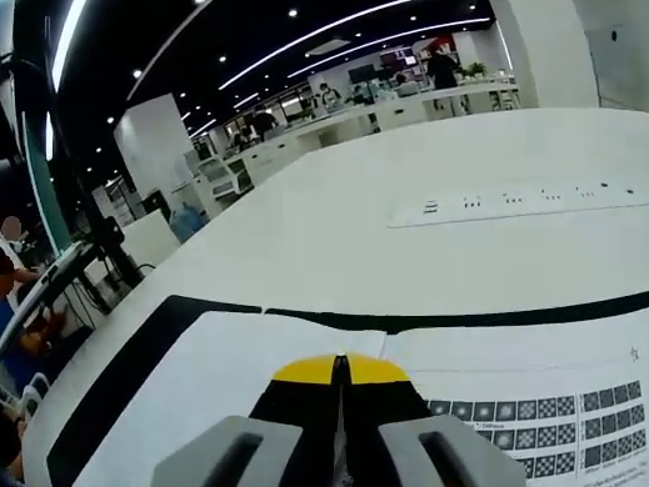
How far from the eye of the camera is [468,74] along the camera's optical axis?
12.095 feet

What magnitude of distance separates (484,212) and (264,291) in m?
0.209

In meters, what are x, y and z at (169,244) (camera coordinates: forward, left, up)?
(1.782, 1.194, -0.006)

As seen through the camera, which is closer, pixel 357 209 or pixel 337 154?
pixel 357 209

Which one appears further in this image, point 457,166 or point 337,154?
point 337,154

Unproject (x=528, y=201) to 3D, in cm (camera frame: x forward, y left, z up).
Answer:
(18.6, -18.5, 3.8)

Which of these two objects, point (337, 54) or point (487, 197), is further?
point (337, 54)

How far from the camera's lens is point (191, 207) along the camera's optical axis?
368.6 centimetres

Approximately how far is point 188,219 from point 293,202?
3591 mm

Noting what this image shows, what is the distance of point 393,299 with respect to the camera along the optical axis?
0.537 ft

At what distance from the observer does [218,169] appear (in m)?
2.881

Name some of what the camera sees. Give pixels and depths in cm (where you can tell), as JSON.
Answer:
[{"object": "blank page", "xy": [226, 373], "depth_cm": 14.9}, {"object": "printed page", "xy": [538, 400]}]

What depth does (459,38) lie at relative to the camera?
13.395 ft

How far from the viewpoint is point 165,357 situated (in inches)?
7.37

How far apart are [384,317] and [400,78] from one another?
15.276 ft

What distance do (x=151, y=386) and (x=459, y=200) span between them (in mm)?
330

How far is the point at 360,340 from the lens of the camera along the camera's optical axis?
13.3 cm

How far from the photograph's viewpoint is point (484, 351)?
0.095 metres
